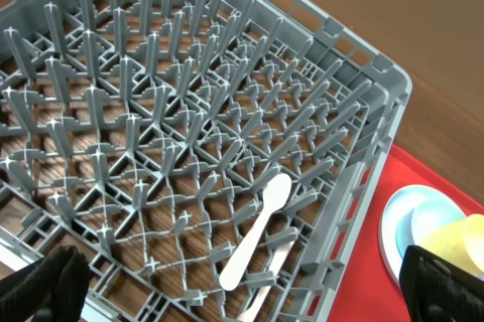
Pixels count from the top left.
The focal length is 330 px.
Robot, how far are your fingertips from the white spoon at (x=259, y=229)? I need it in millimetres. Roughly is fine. 292
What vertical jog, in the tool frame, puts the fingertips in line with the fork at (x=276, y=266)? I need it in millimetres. down by 212
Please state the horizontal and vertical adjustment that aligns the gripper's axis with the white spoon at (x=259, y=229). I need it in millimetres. right by 18, down by 181
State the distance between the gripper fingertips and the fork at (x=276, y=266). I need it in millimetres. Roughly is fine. 296
